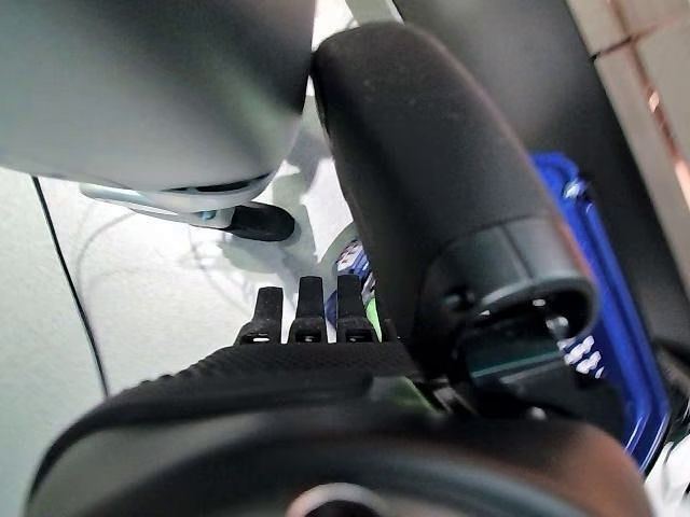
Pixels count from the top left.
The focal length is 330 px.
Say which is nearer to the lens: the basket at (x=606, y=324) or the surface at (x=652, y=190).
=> The surface at (x=652, y=190)
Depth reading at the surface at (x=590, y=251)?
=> 34.8 centimeters
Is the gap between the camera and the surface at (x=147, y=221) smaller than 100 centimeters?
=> Yes
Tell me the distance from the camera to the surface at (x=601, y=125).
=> 32.2 centimeters
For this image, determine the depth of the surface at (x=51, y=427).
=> 53.5 centimeters
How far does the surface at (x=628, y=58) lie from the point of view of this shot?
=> 26.1 centimeters
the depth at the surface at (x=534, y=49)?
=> 35.0 centimeters
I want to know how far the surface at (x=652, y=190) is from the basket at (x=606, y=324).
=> 15.7 centimeters
